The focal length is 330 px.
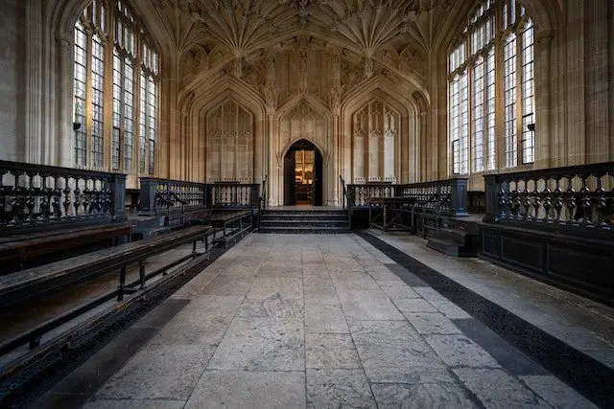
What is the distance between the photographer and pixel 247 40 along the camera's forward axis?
15016mm

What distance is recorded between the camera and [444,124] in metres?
14.2

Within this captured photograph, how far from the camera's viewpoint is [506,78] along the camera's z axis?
10391 millimetres

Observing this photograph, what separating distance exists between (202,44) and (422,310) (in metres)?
16.4

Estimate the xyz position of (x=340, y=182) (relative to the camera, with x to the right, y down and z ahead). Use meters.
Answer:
(1.67, -1.12, 16.56)

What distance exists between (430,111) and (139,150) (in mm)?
12511

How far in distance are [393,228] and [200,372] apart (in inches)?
373

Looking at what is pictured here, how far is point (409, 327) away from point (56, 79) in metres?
10.1

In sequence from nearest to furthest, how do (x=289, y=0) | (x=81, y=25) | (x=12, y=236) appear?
(x=12, y=236) → (x=81, y=25) → (x=289, y=0)

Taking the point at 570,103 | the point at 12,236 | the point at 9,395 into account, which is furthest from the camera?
the point at 570,103

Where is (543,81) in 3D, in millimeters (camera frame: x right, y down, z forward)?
(5981, -3106, 8281)

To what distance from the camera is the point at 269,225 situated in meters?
11.4

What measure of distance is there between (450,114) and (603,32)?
7.02 meters

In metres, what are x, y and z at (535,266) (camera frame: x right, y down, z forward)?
(3.17, 0.86, 4.54)

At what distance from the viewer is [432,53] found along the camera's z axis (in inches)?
572

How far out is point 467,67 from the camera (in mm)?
12555

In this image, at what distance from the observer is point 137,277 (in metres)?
4.74

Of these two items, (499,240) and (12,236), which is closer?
(12,236)

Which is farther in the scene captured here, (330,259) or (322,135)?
(322,135)

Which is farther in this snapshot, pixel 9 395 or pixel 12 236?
pixel 12 236

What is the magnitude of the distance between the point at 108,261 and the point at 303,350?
1.73 m

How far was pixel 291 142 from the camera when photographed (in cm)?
1717

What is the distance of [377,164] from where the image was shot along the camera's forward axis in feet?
55.3
